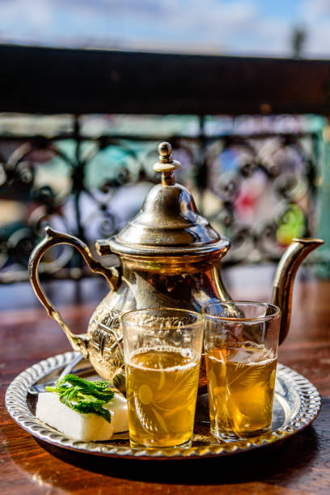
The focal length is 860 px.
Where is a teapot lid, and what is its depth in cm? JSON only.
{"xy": [166, 220], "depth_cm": 60.8}
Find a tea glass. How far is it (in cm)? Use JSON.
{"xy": [162, 374], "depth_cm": 54.2}
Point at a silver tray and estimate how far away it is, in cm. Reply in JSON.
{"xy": [285, 415], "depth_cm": 61.2}
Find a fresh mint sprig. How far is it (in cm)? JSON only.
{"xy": [84, 395], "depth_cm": 56.1}
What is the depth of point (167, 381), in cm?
54.2
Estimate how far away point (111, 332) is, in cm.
61.0
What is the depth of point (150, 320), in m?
0.58
